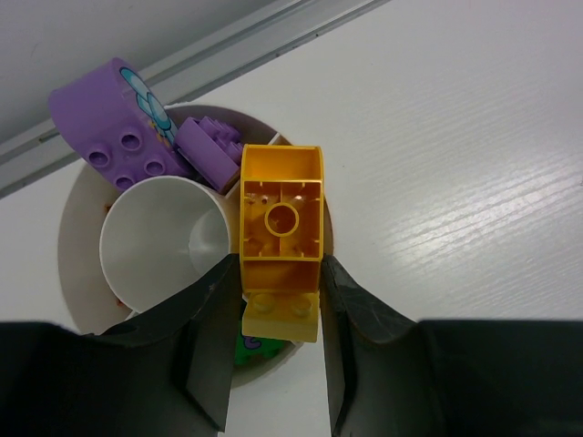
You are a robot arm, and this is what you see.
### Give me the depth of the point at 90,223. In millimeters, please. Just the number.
205

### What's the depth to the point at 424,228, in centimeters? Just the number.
24.6

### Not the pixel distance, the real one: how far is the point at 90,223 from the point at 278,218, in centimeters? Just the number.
12.9

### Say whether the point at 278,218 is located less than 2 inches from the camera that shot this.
No.

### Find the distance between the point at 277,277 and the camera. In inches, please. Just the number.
5.6

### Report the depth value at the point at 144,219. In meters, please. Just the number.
0.180

